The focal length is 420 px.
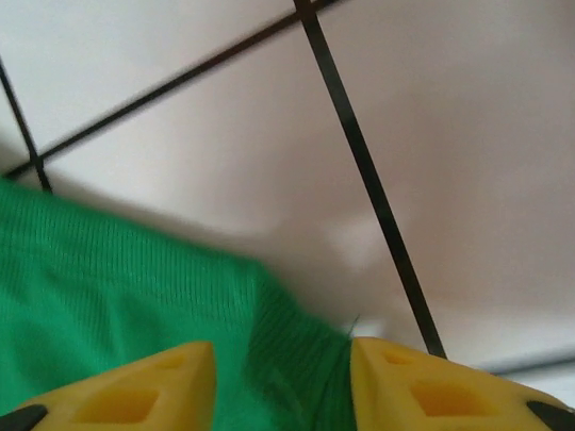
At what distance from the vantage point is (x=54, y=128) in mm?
132

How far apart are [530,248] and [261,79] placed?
7.7 centimetres

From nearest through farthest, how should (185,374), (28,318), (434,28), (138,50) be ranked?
(185,374) < (434,28) < (138,50) < (28,318)

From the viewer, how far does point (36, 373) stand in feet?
0.476

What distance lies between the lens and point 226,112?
0.375 feet

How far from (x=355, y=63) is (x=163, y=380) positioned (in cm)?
8.2

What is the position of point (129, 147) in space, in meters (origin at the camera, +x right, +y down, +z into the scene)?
(-0.048, -0.021, 0.125)

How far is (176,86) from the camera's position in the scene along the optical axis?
0.385 ft

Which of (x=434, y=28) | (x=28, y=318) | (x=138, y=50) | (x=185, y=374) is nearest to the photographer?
(x=185, y=374)

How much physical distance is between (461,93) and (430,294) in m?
0.049

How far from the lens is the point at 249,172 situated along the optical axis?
115 millimetres

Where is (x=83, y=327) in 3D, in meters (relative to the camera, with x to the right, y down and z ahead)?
(-0.066, 0.036, 0.134)

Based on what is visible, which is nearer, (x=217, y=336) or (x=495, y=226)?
(x=495, y=226)

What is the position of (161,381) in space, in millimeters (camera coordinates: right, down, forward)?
(-22, 28, 71)

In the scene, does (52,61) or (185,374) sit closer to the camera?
(185,374)

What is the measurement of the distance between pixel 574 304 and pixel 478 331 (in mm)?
21

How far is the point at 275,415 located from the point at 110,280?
64 mm

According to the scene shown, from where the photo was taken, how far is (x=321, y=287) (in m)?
0.115

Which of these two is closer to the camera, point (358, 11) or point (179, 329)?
point (358, 11)

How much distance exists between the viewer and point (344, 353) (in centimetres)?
11.4

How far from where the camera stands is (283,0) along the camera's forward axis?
10.5 cm

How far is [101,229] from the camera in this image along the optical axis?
5.04 inches

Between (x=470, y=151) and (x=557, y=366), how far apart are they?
2.15 inches
